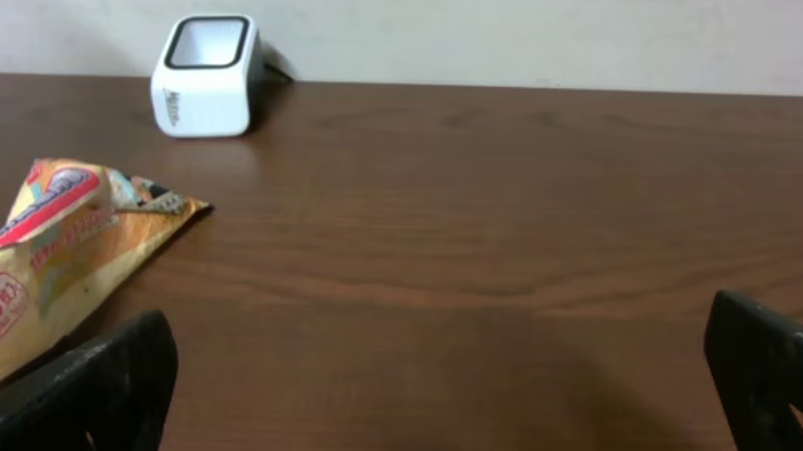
Input: side-to-side offset of the snack bag located at (92,215) from fingertips
Measure in centimetres. Leave out the unit. Use signs: + is right.
Output: -20.0
Input: What advance is still needed to bring the fingertips level with the snack bag located at (92,215), in centimetres? Leave out the unit.
Output: 19.1
